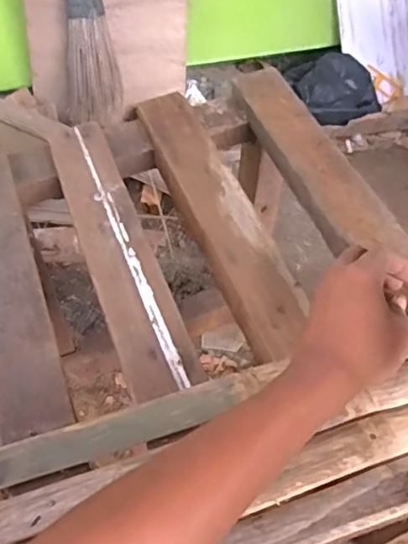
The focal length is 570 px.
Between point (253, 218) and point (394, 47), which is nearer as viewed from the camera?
point (253, 218)

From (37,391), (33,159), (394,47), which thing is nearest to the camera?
(37,391)

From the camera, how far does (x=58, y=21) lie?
3.612 ft

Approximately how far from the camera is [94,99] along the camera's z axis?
1.088 meters

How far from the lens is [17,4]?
1225 millimetres

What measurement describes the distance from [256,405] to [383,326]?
114mm

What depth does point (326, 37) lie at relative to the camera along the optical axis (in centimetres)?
128.0

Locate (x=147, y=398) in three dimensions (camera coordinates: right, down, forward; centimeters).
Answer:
(-4.6, 9.7, 43.6)

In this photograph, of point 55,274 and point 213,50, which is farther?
point 213,50

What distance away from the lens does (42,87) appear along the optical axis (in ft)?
3.788

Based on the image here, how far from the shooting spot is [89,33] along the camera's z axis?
41.77 inches

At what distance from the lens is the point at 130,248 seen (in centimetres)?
51.4

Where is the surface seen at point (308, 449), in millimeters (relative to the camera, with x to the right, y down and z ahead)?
(70, 124, 413)

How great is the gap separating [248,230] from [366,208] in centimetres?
11.0

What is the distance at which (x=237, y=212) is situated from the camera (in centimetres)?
54.4

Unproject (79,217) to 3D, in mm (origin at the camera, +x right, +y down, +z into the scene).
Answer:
(-121, -53, 529)

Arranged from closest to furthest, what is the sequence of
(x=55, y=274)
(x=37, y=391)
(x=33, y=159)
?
(x=37, y=391), (x=33, y=159), (x=55, y=274)

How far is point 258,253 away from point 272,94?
21.7 centimetres

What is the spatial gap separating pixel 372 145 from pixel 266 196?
540 millimetres

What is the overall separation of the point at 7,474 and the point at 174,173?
0.325m

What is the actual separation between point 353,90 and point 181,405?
1.014m

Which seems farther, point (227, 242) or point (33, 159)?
point (33, 159)

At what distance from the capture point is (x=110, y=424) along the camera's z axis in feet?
1.337
